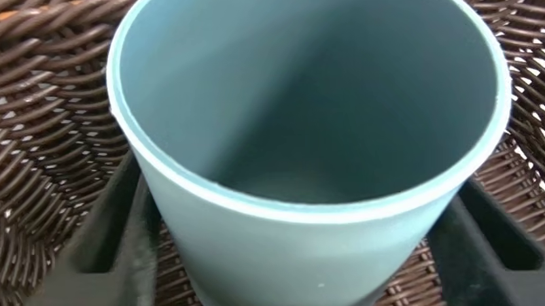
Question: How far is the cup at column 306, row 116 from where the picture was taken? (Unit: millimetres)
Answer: Approx. 139 mm

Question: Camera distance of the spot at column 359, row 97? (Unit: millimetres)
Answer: Approx. 124 mm

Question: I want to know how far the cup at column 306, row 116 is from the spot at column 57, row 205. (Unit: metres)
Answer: Approx. 0.115 m

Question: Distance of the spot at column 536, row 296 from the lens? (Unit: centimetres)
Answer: Approx. 7.9 cm

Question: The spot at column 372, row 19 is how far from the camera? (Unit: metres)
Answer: Approx. 0.106 m

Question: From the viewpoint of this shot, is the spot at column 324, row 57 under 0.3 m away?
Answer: Yes

